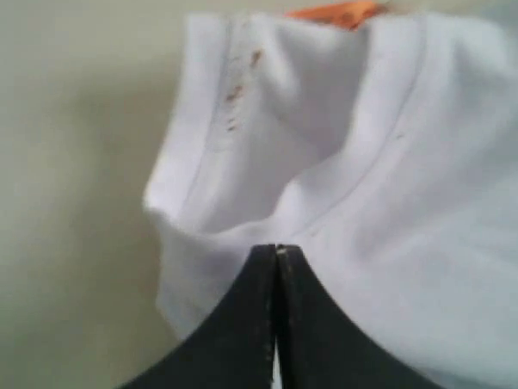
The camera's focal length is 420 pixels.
<question>Which side of the fingers is the orange tag on, and how far over? Reply in plain English.</question>
<answer>I'd say 2.7 centimeters right.</answer>
<question>Along the direction of approach, how far does the orange tag lie ahead of the tips? Reply in plain English.</question>
<answer>Still 9.3 centimeters.</answer>
